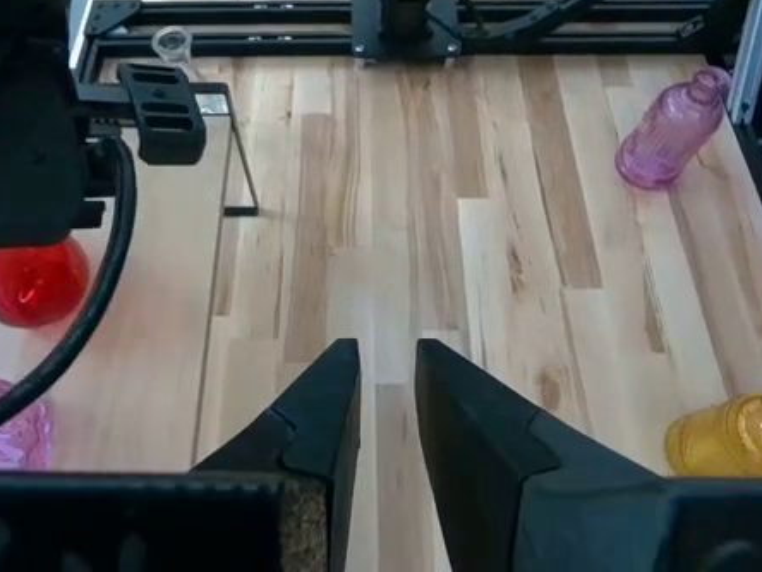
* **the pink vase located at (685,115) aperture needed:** 2.4 inches
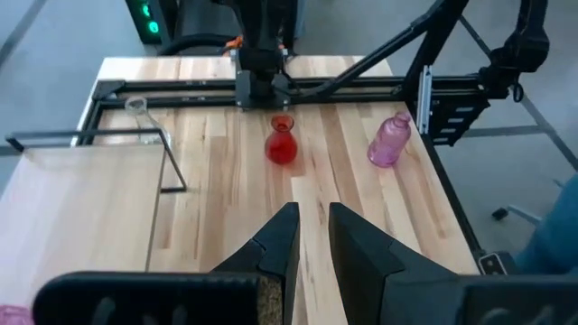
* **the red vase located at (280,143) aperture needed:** 2.2 inches
